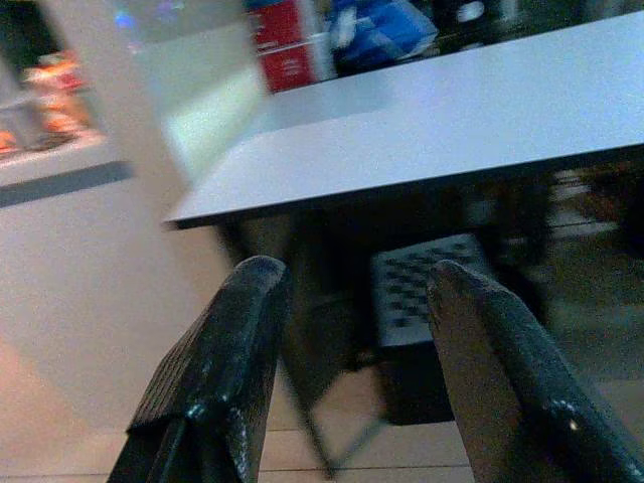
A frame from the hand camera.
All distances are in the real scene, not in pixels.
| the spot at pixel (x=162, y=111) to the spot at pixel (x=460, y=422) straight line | 0.622 m |
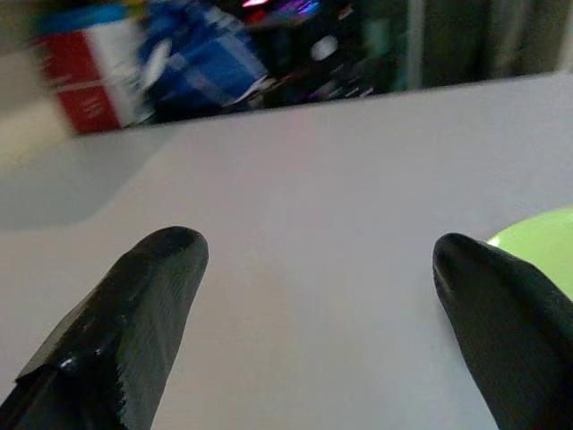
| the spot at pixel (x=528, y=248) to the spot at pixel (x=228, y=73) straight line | 0.714 m |
